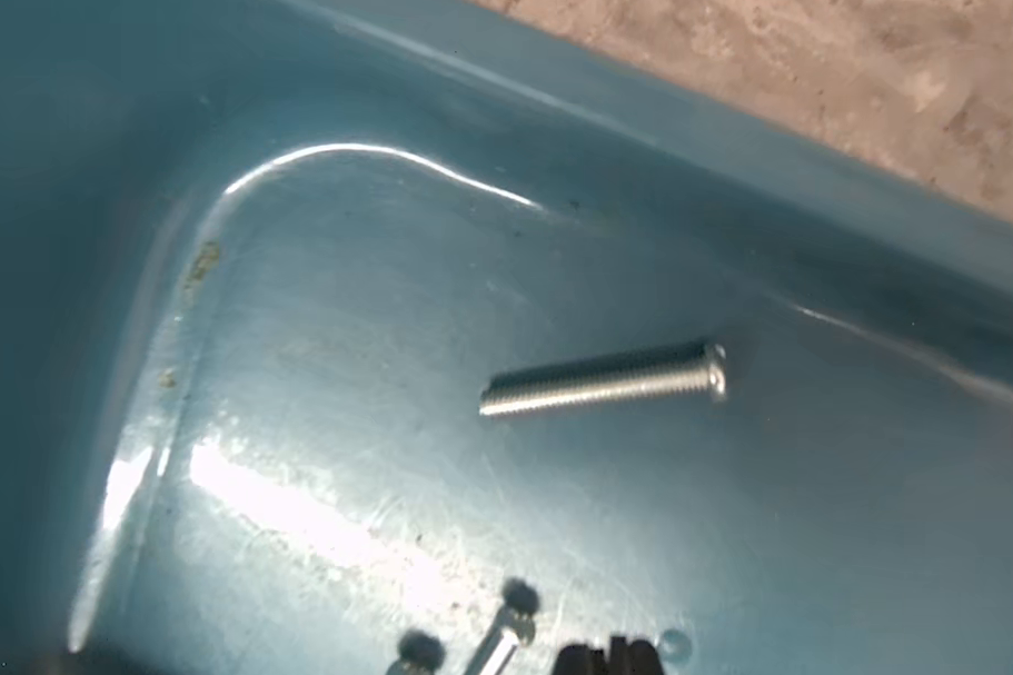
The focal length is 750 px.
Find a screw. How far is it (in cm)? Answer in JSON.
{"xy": [628, 381], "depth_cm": 13.4}
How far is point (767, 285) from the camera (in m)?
0.133
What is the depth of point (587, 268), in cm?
13.2
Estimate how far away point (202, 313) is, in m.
0.130
